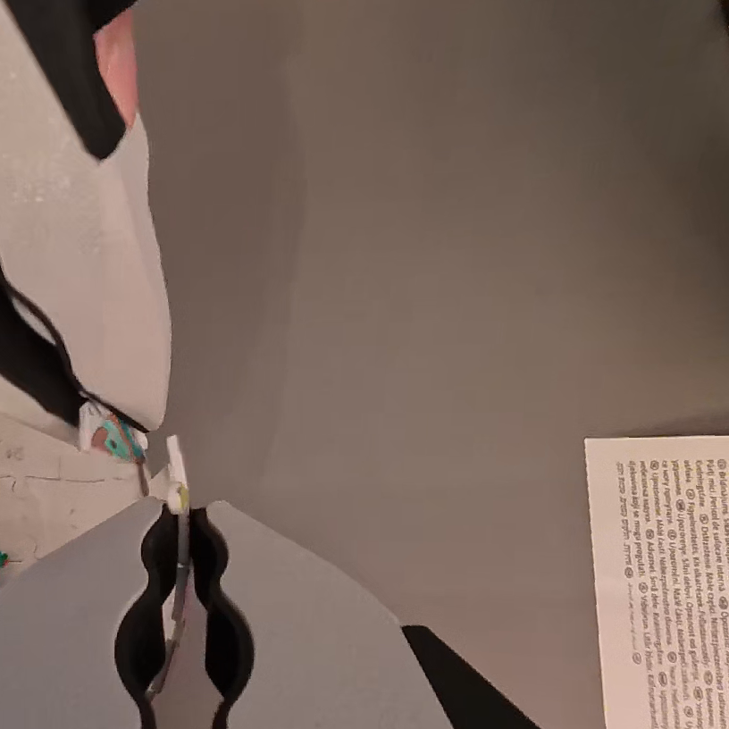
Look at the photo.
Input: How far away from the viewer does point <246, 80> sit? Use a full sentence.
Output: The distance between the lens and point <246, 80> is 27.3cm.
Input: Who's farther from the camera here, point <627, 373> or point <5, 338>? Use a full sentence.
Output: Comparing point <627, 373> with point <5, 338>, the object at greater depth is point <627, 373>.
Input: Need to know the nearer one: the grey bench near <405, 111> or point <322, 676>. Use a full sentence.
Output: Of the grey bench near <405, 111> and point <322, 676>, the camera is closer to point <322, 676>.
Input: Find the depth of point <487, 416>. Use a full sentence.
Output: The image puts point <487, 416> at a depth of 24.2cm.
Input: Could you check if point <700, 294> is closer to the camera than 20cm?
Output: No.
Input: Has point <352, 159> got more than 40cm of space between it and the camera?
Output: No.
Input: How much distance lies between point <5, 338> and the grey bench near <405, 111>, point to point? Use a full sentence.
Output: The direct distance between point <5, 338> and the grey bench near <405, 111> works out to 18.4cm.
